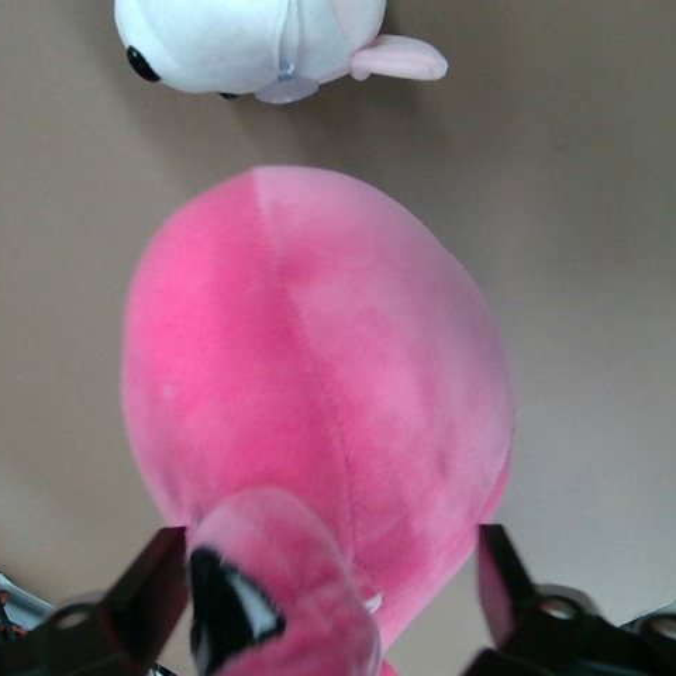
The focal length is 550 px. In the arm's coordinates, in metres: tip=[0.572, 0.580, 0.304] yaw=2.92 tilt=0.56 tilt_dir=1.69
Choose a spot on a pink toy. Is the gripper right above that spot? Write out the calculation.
Pink toy: at (317, 395)
Spot straight below the gripper: (333, 538)
Offset right in the picture ≈ 0.002 m
Offset up in the picture ≈ 0.027 m
Picture right, in the arm's axes = (cos(yaw), sin(yaw)) = (cos(2.92), sin(2.92)) = (-0.976, 0.220)
Picture up, in the arm's axes = (-sin(yaw), cos(yaw)) = (-0.220, -0.976)
Move = offset right × picture right + offset up × picture up = 0.002 × (-0.976, 0.220) + 0.027 × (-0.220, -0.976) = (-0.008, -0.026) m
Goal = tip + move = (0.572, 0.580) + (-0.008, -0.026) = (0.564, 0.554) m
Distance to move = √((-0.008)² + (-0.026)²) = 0.027 m
Lined up (within 0.02 m)? 0.027 ≥ 0.02, so no
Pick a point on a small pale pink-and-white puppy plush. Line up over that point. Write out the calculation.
Small pale pink-and-white puppy plush: at (273, 49)
Spot straight below the gripper: (333, 538)
Offset right in the picture ≈ 0.005 m (as if seen from straight overhead; perspective puts the point's pixel left of the landing spot)
Offset up in the picture ≈ 0.111 m
Picture right, in the arm's axes = (cos(yaw), sin(yaw)) = (cos(2.92), sin(2.92)) = (-0.976, 0.220)
Picture up, in the arm's axes = (-sin(yaw), cos(yaw)) = (-0.220, -0.976)
Move = offset right × picture right + offset up × picture up = 0.005 × (-0.976, 0.220) + 0.111 × (-0.220, -0.976) = (-0.029, -0.107) m
Goal = tip + move = (0.572, 0.580) + (-0.029, -0.107) = (0.543, 0.473) m
Distance to move = √((-0.029)² + (-0.107)²) = 0.111 m
Lined up to begin with (within 0.02 m)? 0.111 ≥ 0.02, so no
